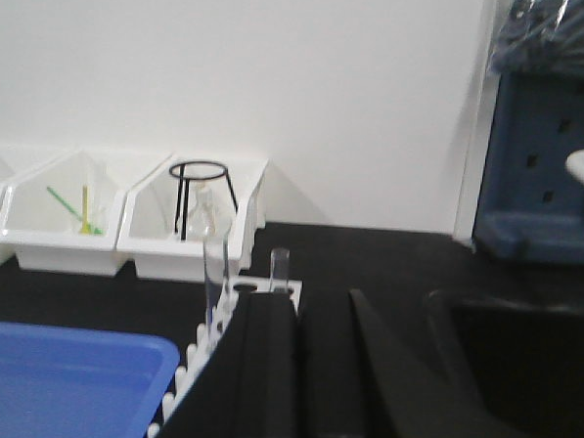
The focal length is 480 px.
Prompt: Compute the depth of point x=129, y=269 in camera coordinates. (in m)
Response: 0.666

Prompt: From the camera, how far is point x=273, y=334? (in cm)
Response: 9.6

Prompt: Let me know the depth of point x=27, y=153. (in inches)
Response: 31.8

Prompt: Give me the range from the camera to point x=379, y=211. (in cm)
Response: 81.0

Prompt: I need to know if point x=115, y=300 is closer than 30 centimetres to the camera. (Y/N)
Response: N

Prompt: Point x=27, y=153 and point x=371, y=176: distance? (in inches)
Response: 22.4

